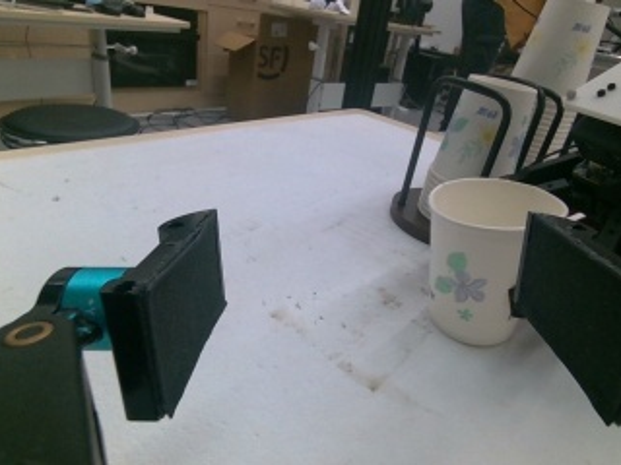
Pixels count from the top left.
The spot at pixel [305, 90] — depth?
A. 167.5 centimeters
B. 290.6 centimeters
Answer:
B
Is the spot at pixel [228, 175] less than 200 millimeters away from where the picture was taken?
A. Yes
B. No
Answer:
B
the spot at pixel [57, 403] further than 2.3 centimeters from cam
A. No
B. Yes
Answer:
B
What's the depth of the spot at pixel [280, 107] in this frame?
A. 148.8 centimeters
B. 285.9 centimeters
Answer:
B
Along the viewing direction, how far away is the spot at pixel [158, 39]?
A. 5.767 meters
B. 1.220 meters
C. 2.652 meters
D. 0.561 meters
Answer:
C
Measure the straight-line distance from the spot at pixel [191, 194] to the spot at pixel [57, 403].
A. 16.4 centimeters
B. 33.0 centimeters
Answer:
B
